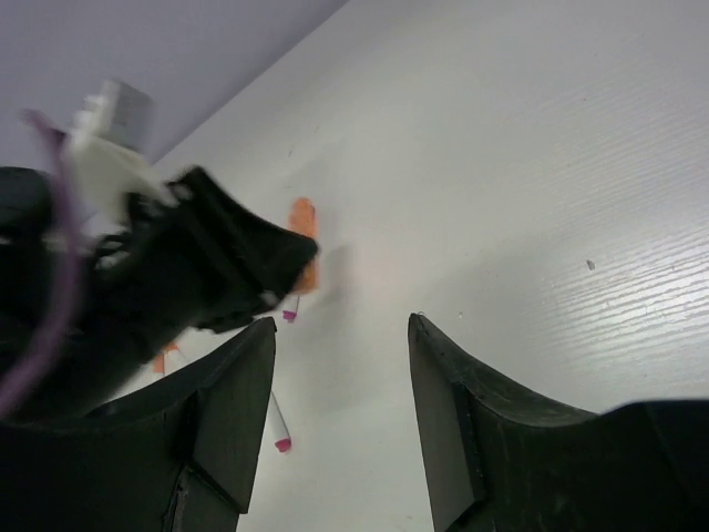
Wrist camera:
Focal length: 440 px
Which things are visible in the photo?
Pale tabletop, black gripper jaws, black mechanical part, purple cord, orange object, white sticks with pink ends

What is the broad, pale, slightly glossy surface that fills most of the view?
It appears to be a tabletop.

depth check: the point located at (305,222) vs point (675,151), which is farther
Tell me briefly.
Probably the point located at (305,222).

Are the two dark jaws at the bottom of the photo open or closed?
Open

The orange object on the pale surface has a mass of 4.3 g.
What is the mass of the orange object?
4.3 g

